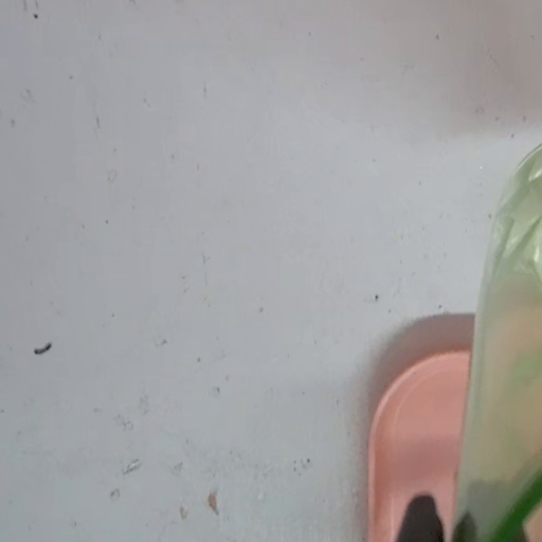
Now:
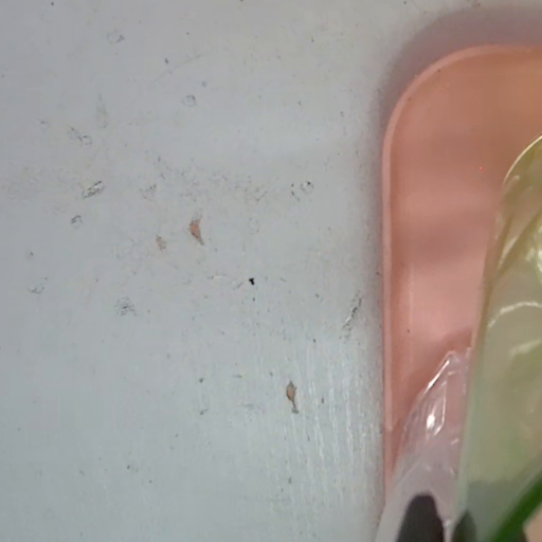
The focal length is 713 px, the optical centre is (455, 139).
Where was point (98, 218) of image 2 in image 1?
[133, 491]
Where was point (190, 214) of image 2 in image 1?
[209, 487]
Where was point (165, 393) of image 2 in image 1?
out of view
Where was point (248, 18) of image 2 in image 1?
[265, 325]
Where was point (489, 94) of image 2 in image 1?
[457, 386]
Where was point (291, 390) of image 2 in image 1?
out of view
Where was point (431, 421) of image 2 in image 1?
out of view
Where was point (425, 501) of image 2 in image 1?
on the gripper
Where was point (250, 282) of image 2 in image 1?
out of view
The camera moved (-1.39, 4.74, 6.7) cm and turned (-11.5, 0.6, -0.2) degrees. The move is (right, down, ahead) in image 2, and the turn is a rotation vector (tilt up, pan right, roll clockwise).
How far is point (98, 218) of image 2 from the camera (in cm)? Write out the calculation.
In image 1: (133, 491)
Lens distortion: small, but non-square pixels can throw off triangulation
Depth ~ 23.5 cm
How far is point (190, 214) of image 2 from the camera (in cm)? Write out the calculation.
In image 1: (209, 487)
Lens distortion: small, but non-square pixels can throw off triangulation
Depth ~ 23.7 cm
